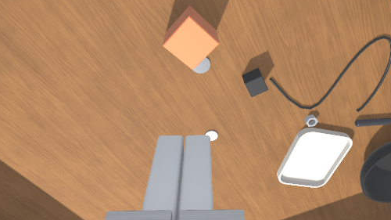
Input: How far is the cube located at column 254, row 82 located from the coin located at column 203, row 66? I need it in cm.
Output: about 7.1cm
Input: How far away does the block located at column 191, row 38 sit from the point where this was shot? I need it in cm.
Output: about 28.8cm
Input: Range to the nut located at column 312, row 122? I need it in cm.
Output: about 40.8cm
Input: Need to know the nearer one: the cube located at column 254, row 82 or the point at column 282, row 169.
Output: the cube located at column 254, row 82
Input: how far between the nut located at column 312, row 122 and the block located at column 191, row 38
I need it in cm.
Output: about 24.1cm
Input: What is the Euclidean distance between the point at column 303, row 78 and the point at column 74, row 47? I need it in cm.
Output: about 30.4cm
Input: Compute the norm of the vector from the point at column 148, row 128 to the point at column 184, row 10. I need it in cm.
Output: about 18.5cm
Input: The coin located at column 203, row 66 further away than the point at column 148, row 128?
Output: no
